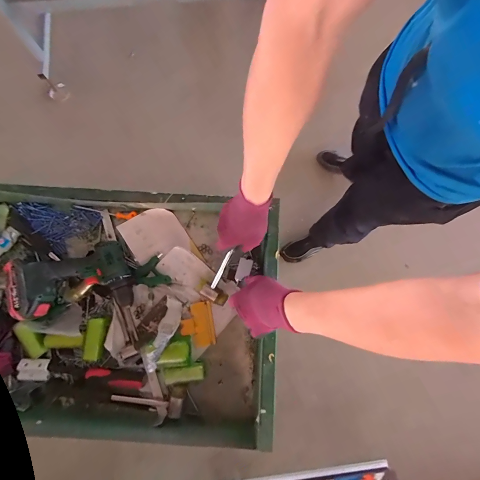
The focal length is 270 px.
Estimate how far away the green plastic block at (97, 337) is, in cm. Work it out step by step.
Endpoints: (99, 317), (89, 363)
True size ≈ 10.1 cm
Size in pixels = √((99 − 89)² + (363 − 317)²) = 47 px
Depth = focal length × true size ÷ size in pixels = 270 × 10.1 ÷ 47 = 58.0 cm
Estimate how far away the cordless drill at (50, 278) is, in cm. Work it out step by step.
Endpoints: (4, 291), (130, 270)
True size ≈ 27.4 cm
Size in pixels = √((130 − 4)² + (291 − 270)²) = 128 px
Depth = focal length × true size ÷ size in pixels = 270 × 27.4 ÷ 128 = 57.8 cm
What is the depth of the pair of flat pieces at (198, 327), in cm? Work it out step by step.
Endpoints: (199, 301), (199, 348)
True size ≈ 10.6 cm
Size in pixels = 348 − 301 = 47 px
Depth = focal length × true size ÷ size in pixels = 270 × 10.6 ÷ 47 = 60.9 cm
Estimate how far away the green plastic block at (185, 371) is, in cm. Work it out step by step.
Endpoints: (163, 378), (204, 370)
True size ≈ 9.0 cm
Size in pixels = √((204 − 163)² + (378 − 370)²) = 42 px
Depth = focal length × true size ÷ size in pixels = 270 × 9.0 ÷ 42 = 57.9 cm
